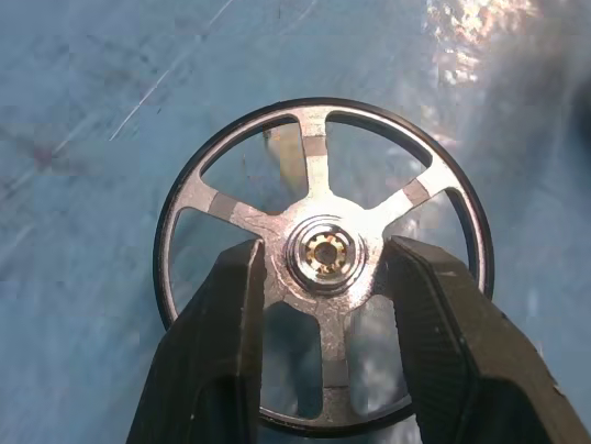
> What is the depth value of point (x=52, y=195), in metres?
0.142
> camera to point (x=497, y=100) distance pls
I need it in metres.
0.176
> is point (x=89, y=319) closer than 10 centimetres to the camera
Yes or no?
No.
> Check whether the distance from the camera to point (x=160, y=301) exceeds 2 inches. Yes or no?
Yes.
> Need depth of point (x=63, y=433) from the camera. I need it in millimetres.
112
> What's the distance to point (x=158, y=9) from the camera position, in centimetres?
18.3
